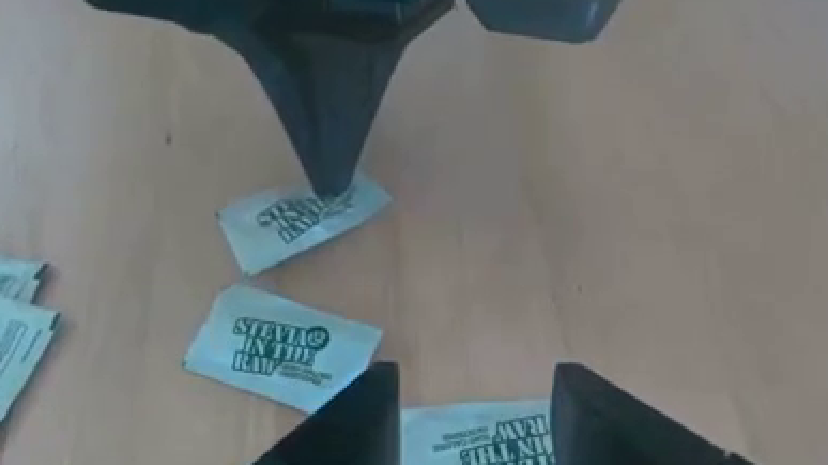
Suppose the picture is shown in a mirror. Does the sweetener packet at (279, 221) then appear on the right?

Yes

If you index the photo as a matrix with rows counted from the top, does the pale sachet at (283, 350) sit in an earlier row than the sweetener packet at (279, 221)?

No

